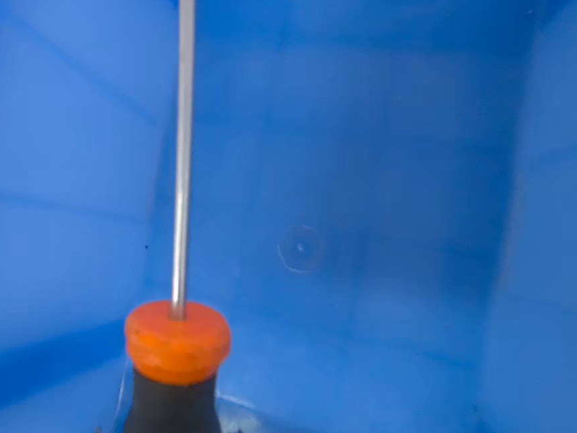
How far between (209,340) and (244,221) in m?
0.103

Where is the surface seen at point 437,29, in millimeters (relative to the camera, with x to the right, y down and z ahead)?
(51, -64, 182)

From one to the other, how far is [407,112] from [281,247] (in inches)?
2.59

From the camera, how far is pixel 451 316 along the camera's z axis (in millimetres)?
176

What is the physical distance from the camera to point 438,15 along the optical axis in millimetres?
182

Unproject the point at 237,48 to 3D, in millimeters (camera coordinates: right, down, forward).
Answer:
(-23, -66, 189)

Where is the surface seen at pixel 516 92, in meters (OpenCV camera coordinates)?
(0.073, -0.040, 0.178)

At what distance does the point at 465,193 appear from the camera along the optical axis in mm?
178

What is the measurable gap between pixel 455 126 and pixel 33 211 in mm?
146

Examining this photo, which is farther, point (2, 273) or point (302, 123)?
point (302, 123)

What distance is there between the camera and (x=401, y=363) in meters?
0.177

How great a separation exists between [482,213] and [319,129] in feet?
0.204

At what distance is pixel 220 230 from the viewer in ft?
0.609

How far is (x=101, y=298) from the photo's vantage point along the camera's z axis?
0.154 m

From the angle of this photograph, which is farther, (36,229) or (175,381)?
(36,229)

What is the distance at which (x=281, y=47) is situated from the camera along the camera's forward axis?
0.187m

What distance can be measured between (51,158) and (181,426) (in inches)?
3.15

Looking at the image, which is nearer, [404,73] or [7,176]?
[7,176]

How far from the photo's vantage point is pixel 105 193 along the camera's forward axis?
148 millimetres

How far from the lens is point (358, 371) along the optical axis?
0.178m

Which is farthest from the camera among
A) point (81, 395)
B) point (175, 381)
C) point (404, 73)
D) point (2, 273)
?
point (404, 73)

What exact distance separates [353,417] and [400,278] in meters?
0.051

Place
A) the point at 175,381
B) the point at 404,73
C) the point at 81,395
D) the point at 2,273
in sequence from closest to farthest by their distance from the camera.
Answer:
the point at 175,381 → the point at 2,273 → the point at 81,395 → the point at 404,73
